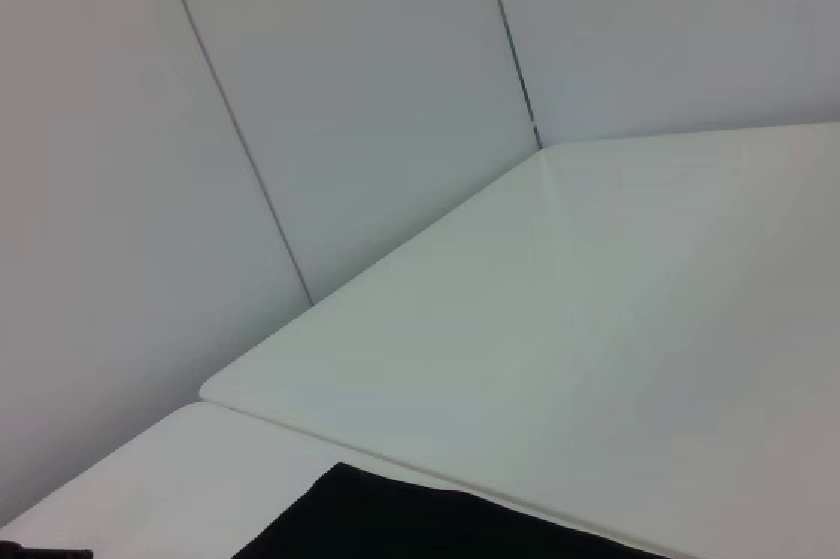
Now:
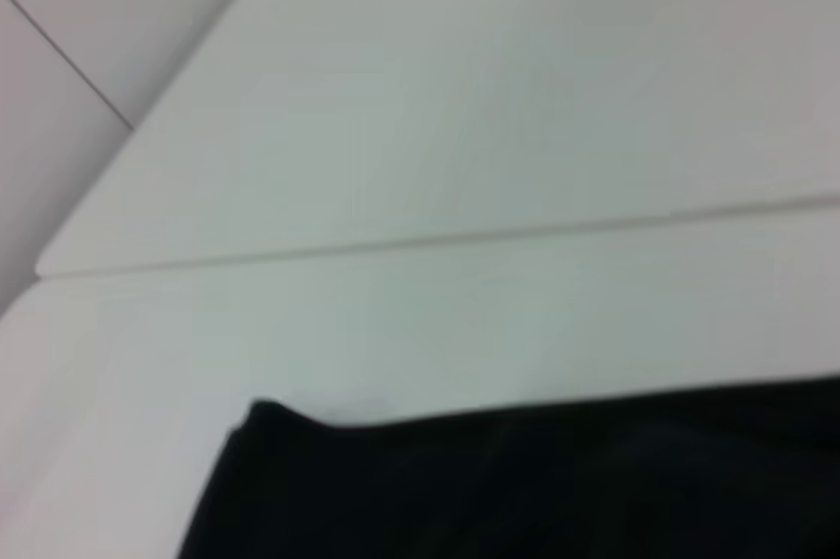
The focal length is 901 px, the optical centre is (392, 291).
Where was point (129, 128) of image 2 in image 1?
[310, 304]
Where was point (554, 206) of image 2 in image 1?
[612, 512]
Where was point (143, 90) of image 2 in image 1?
[331, 272]
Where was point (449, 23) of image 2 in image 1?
[586, 320]
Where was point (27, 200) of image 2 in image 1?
[212, 332]
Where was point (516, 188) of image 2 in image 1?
[589, 485]
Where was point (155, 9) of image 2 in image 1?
[363, 214]
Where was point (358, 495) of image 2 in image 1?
out of view
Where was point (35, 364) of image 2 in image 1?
[175, 473]
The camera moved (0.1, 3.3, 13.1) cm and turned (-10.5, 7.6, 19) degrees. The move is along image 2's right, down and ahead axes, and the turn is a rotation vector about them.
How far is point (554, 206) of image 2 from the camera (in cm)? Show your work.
Match in image 1: (612, 512)
Lens distortion: small
With the camera's turn undone = (612, 512) rotated by (10.5, -7.6, -19) degrees = (517, 282)
Shift in y = 282 − 206 = 76 px
Pixels from centre = 282 − 291 = -9 px
Depth = (focal length × move down − pixels from centre × move ahead) / shift = (901 × 3.3 − (-9) × 13.1) / 76 = (2973.3 − (-117.9)) / 76 = 3091.2 / 76 = 40.7 cm
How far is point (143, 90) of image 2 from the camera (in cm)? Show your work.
Match in image 1: (331, 272)
Lens distortion: small
With the camera's turn undone = (331, 272) rotated by (10.5, -7.6, -19) degrees = (178, 147)
Shift in y = 147 − 90 = 57 px
Pixels from centre = 147 − 291 = -144 px
Depth = (focal length × move down − pixels from centre × move ahead) / shift = (901 × 3.3 − (-144) × 13.1) / 57 = (2973.3 − (-1886.4)) / 57 = 4859.7 / 57 = 85.3 cm
